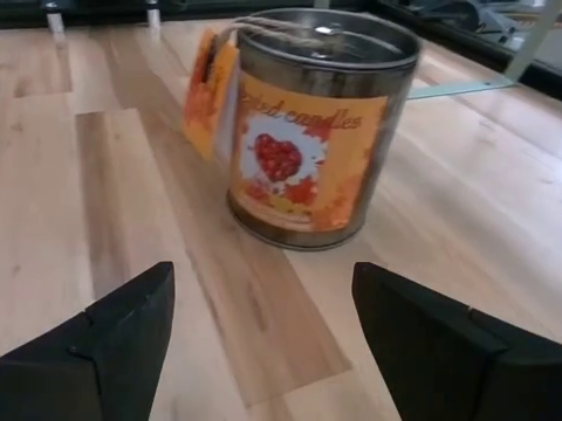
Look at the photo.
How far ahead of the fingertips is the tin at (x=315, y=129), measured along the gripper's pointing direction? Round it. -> approx. 0.05 m
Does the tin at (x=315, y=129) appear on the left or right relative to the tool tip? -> right
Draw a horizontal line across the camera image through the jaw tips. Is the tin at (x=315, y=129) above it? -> yes
